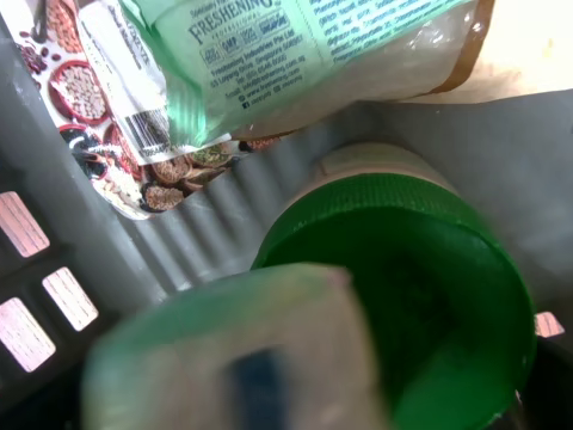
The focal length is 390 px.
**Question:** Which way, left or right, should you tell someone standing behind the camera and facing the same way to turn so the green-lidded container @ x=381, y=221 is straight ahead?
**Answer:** right

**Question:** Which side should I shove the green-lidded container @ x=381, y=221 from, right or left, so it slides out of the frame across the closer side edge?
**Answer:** left

